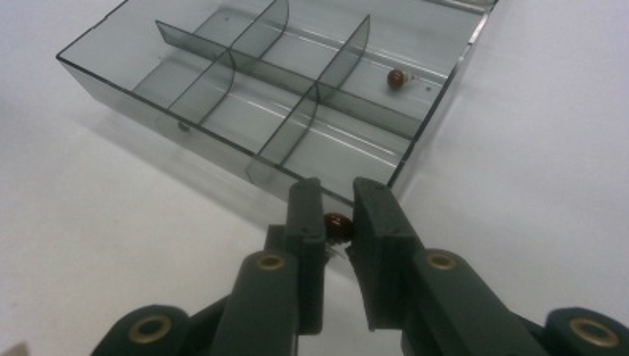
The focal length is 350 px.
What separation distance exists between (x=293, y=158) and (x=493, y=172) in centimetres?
10.1

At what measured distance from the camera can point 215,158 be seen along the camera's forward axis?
0.543 ft

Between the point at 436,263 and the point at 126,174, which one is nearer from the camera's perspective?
the point at 436,263

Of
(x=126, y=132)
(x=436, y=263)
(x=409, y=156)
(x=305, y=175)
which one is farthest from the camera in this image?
(x=126, y=132)

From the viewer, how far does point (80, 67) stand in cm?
16.8

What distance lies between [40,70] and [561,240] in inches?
13.05

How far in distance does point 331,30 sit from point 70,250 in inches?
7.83

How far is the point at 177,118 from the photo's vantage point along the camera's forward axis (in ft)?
0.486

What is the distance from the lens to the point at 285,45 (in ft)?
0.746

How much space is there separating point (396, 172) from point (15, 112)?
0.247m

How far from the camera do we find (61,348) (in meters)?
0.146

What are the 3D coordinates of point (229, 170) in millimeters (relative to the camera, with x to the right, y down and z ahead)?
(-43, -4, 172)

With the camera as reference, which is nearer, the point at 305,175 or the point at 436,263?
the point at 436,263

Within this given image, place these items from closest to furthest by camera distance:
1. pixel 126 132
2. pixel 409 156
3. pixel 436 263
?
1. pixel 436 263
2. pixel 409 156
3. pixel 126 132

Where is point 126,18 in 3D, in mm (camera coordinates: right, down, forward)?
(-109, -92, 196)

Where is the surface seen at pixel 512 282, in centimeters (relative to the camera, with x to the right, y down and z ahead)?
(8.4, 4.5, 14.8)

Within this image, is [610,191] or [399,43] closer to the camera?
[610,191]

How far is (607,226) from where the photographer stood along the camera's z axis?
0.517ft

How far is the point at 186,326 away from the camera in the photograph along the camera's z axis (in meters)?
0.057

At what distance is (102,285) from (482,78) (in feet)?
0.759

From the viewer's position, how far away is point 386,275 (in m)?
0.076

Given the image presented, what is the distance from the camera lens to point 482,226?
161mm

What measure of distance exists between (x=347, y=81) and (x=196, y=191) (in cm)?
10.8
